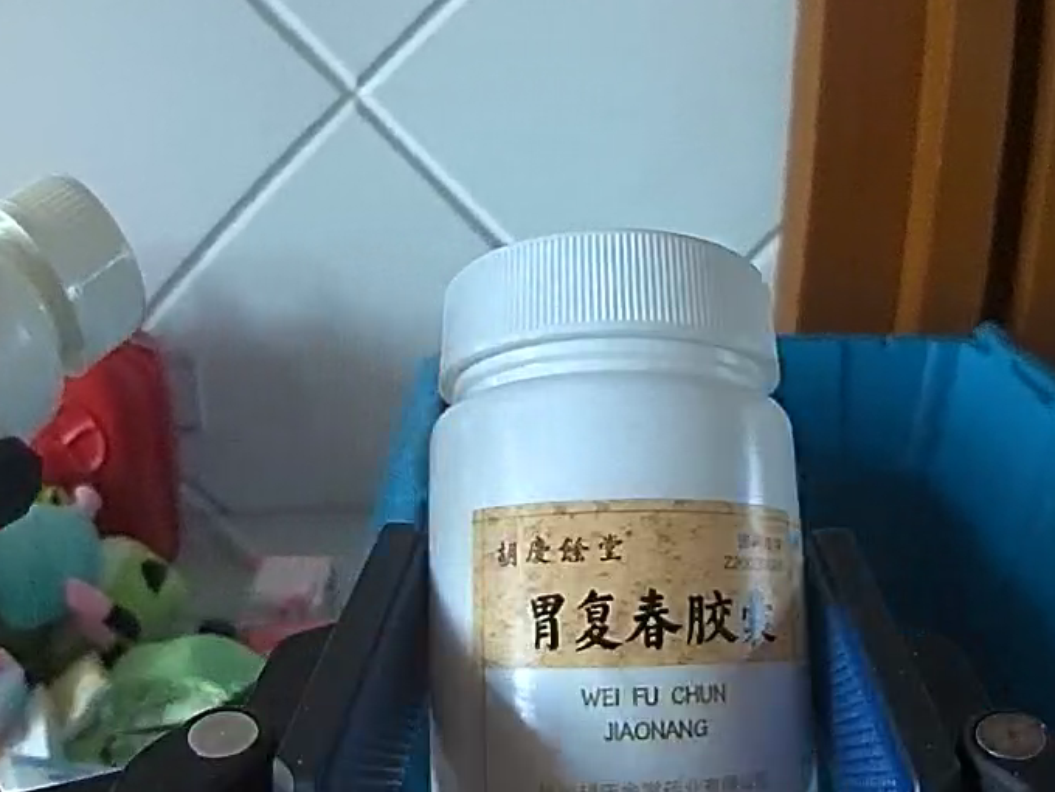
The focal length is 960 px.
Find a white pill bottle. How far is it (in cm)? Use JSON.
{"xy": [624, 763], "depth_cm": 8.6}
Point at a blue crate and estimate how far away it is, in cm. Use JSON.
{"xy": [1012, 525], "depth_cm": 58.7}
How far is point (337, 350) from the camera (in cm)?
94.1
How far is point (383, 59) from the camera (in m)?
0.877
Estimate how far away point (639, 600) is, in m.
0.092
